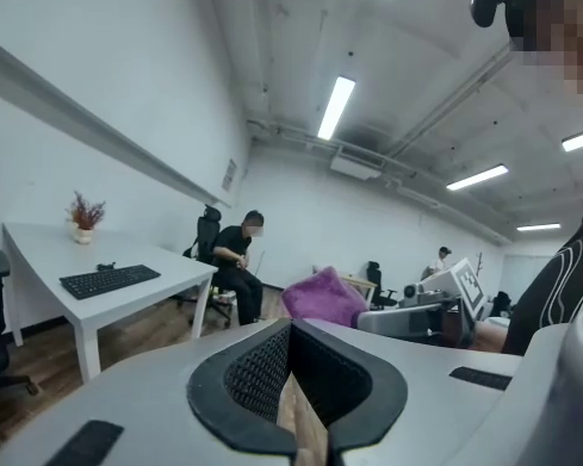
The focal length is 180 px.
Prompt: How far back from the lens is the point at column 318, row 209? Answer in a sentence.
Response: The point at column 318, row 209 appears at a camera distance of 388 centimeters.

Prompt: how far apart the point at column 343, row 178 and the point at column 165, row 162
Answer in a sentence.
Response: From the point at column 343, row 178 to the point at column 165, row 162 it is 351 centimeters.

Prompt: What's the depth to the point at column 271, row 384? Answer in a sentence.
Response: The camera sees the point at column 271, row 384 at a depth of 8 centimeters.

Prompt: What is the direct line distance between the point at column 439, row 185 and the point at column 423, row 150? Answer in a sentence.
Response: distance from the point at column 439, row 185 to the point at column 423, row 150 is roughly 131 centimeters

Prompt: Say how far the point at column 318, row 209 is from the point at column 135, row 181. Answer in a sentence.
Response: The segment joining the point at column 318, row 209 and the point at column 135, row 181 has a length of 328 centimeters.

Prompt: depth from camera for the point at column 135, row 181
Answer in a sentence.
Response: The camera sees the point at column 135, row 181 at a depth of 131 centimeters.

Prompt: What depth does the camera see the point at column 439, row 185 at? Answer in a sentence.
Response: The distance from the camera to the point at column 439, row 185 is 363 centimeters.

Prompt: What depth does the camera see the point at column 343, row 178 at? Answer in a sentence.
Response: The camera is separated from the point at column 343, row 178 by 395 centimeters.

